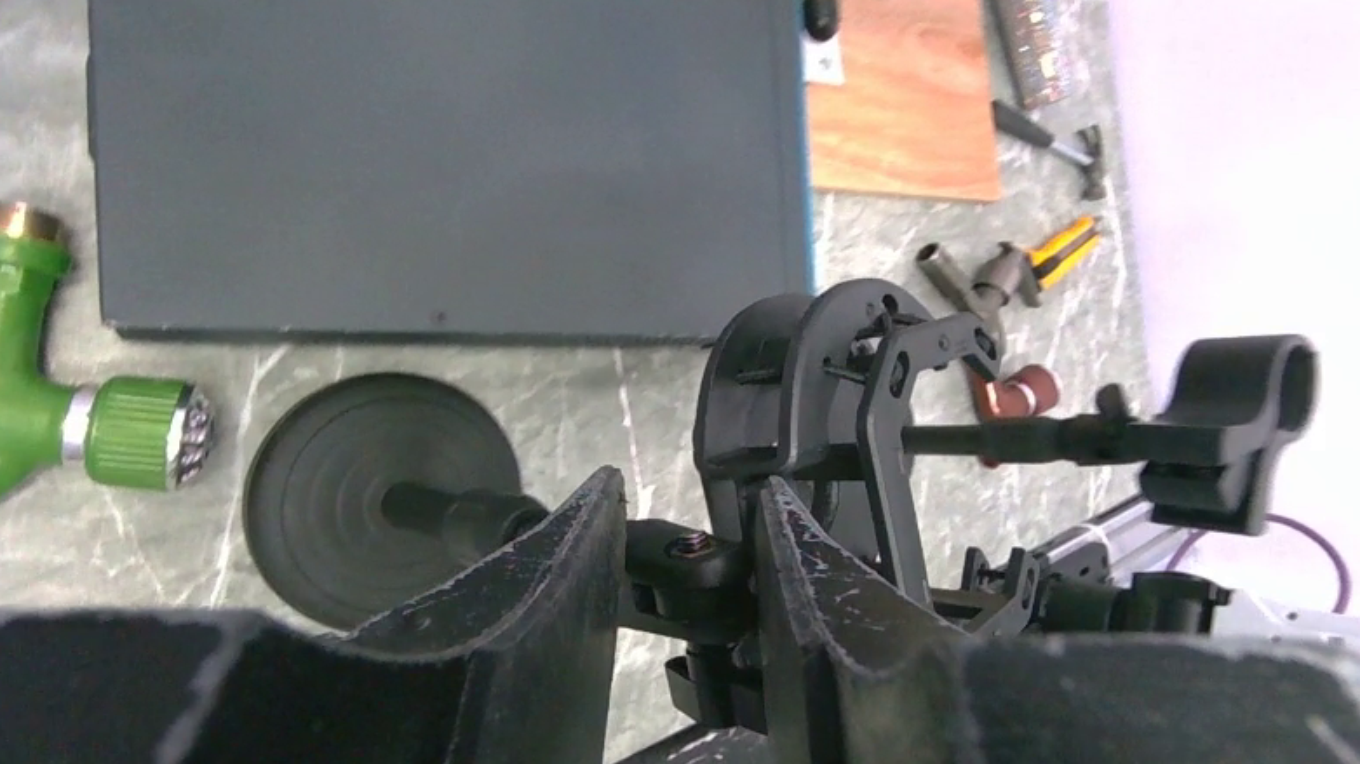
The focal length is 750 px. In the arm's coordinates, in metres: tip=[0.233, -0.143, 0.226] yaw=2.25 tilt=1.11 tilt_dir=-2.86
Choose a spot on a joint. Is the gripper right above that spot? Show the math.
Joint: at (695, 561)
Going straight down, the gripper lands at: (407, 472)
Error right in the image ≈ -0.005 m, ignoring height (the point only appears right of the landing spot because of the viewpoint)
Error up in the image ≈ -0.013 m
Image right, in the arm's axes = (cos(yaw), sin(yaw)) = (cos(2.25), sin(2.25)) = (-0.628, 0.778)
Image up, in the arm's axes = (-sin(yaw), cos(yaw)) = (-0.778, -0.628)
Move = error right · image right + error up · image up = -0.005 · (-0.628, 0.778) + (-0.013) · (-0.778, -0.628) = (0.013, 0.004) m
Target = tip + move = (0.233, -0.143) + (0.013, 0.004) = (0.246, -0.139) m
Distance to move = √(0.013² + 0.004²) = 0.014 m
Lined up (within 0.02 m)? 0.014 < 0.02, so yes
